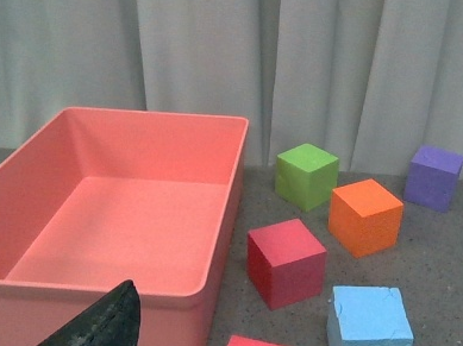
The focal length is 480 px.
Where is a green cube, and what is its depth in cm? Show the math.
Position in the image: (306, 169)
Endpoints: (291, 202), (317, 148)
Size in the image = sqrt((317 - 291)^2 + (202 - 148)^2) = 60 px
Actual size ≈ 8.2 cm
Depth = focal length * actual size / size in the image = 480 * 8.2 / 60 = 65.6 cm
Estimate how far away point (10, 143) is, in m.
0.75
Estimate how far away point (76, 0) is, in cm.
60.7
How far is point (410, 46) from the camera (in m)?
0.61
